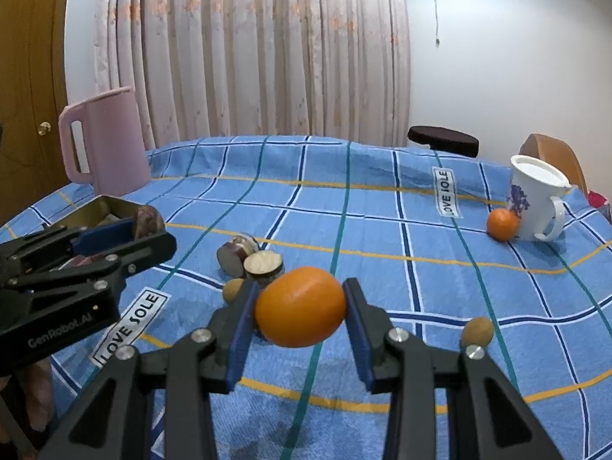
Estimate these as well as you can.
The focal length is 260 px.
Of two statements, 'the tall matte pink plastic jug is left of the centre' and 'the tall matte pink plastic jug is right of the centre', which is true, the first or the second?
the first
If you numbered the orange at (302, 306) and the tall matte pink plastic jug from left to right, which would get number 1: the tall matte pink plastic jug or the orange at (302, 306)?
the tall matte pink plastic jug
